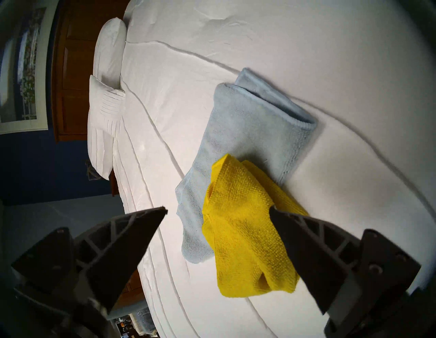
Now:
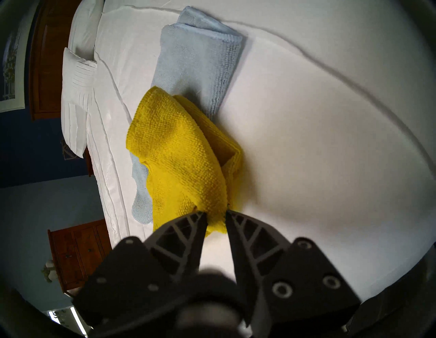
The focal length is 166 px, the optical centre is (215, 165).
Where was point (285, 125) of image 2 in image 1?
[356, 206]
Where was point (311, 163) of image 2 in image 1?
hidden
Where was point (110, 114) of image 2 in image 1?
[145, 146]
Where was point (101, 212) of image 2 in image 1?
hidden
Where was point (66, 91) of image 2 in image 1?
[94, 117]
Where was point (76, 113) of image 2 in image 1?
[104, 138]
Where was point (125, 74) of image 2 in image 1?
[165, 114]
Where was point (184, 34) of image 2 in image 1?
[246, 100]
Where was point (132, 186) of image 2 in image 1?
[173, 221]
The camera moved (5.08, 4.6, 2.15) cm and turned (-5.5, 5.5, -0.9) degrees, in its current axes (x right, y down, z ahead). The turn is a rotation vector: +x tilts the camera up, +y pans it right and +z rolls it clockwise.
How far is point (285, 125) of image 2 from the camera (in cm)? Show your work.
Same point in image 1: (356, 206)
Lens distortion: too large to triangulate
Estimated depth ≈ 9.9 cm
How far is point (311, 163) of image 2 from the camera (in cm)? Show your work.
Same point in image 1: hidden, so can't triangulate
Estimated depth ≈ 9.1 cm
